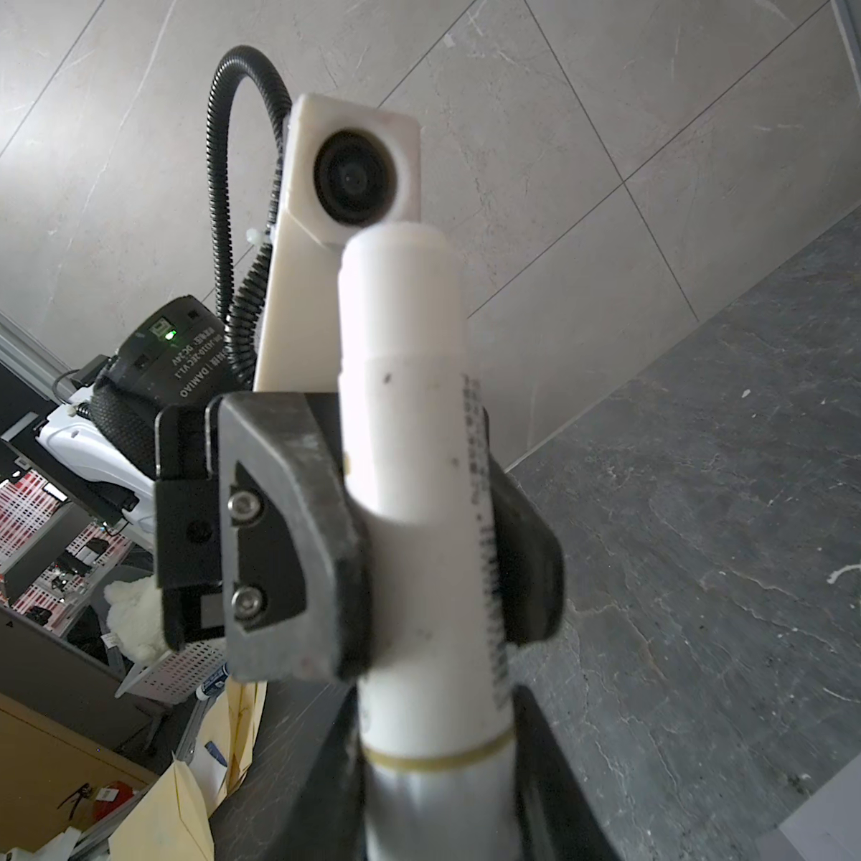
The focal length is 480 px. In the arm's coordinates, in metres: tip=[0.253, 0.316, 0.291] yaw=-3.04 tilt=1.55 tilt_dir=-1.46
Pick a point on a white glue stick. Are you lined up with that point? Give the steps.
White glue stick: at (438, 742)
Where the gripper would land if it went straight down: (438, 706)
Offset right in the picture ~ 0.014 m
Offset up in the picture ~ -0.020 m
Picture right, in the arm's axes = (cos(yaw), sin(yaw)) = (cos(-3.04), sin(-3.04)) = (-0.995, -0.101)
Picture up, in the arm's axes = (-sin(yaw), cos(yaw)) = (0.101, -0.995)
Move = offset right * picture right + offset up * picture up = 0.014 * (-0.995, -0.101) + (-0.020) * (0.101, -0.995) = (-0.016, 0.018) m
New position = tip + move = (0.253, 0.316) + (-0.016, 0.018) = (0.237, 0.334) m
Distance to move = sqrt((-0.016)**2 + 0.018**2) = 0.024 m
Lined up (within 0.02 m)? 0.024 >= 0.02, so no
